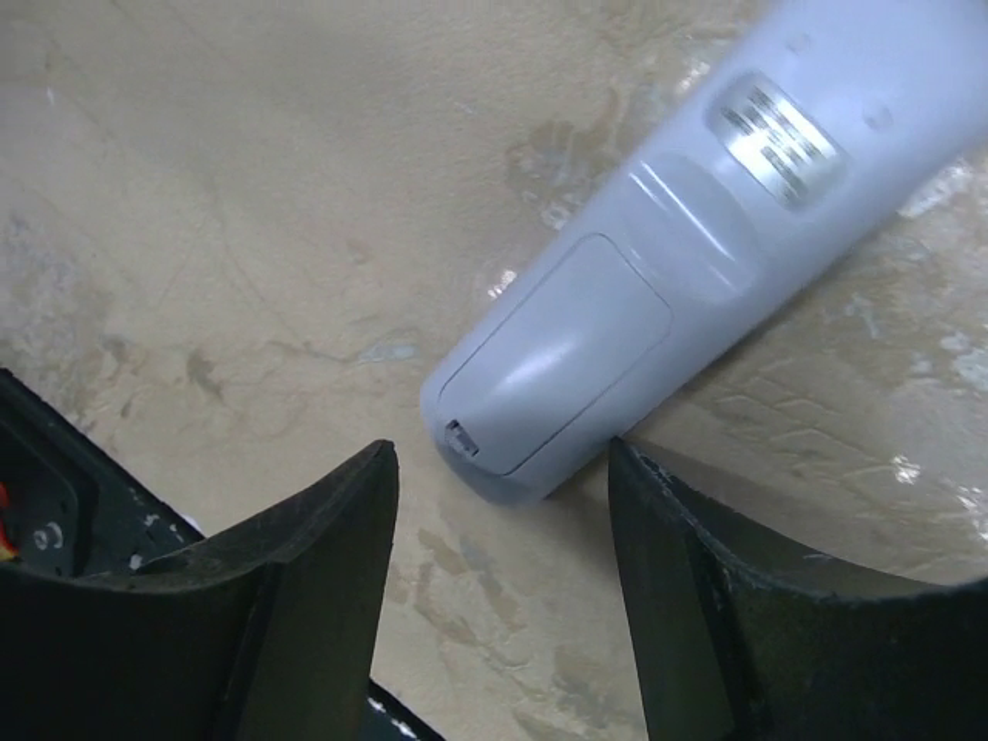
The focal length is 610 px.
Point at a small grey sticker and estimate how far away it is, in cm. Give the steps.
Pixel: (760, 124)
Edges: (727, 94), (823, 190)
Apparent size = sqrt((823 - 727)^2 + (190 - 94)^2) = 136 px
Physical size: about 2.5 cm
Distance = focal length * physical size / apparent size = 610 * 2.5 / 136 = 11.2 cm
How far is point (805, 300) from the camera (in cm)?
12.9
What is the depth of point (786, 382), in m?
0.134
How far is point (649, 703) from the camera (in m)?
0.106
